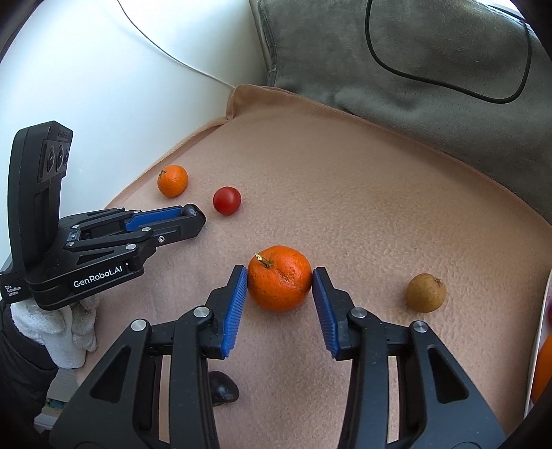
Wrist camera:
the small brown fruit @ <426, 293> distance from lens: 9.5 cm
camera-nearest of the surface at <326, 157> and the surface at <307, 256>: the surface at <307, 256>
foreground pick, the surface at <279, 189> vs the surface at <297, 75>: the surface at <279, 189>
depth to the surface at <211, 210>: 19.4 cm
